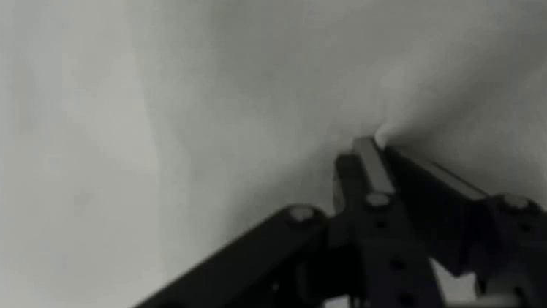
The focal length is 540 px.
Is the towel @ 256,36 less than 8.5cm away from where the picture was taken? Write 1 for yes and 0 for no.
0
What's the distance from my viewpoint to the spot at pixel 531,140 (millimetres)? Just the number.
155
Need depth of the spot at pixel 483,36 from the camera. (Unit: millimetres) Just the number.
147
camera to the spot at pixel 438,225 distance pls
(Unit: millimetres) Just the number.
136
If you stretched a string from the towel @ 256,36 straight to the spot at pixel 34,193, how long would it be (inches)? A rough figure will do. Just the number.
5
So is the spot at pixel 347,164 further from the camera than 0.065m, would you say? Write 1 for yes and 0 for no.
1
